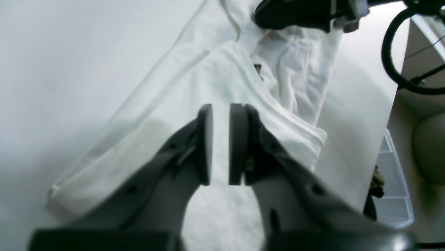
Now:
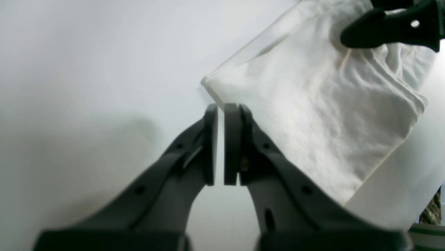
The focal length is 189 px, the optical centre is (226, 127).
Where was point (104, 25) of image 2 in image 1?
out of view
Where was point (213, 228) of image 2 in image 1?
out of view
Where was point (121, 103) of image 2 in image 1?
out of view
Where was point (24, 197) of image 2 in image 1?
out of view
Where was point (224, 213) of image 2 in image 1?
out of view
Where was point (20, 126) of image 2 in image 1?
out of view
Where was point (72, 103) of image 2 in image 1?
out of view
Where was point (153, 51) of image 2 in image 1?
out of view
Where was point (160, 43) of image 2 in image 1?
out of view
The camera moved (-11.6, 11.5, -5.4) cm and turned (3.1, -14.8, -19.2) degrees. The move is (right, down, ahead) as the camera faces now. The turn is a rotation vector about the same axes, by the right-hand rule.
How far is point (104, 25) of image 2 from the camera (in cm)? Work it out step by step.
In image 1: out of view, so can't triangulate
Depth ≈ 21.8 cm
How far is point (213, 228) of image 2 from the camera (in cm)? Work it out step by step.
In image 1: out of view, so can't triangulate
Depth ≈ 18.9 cm
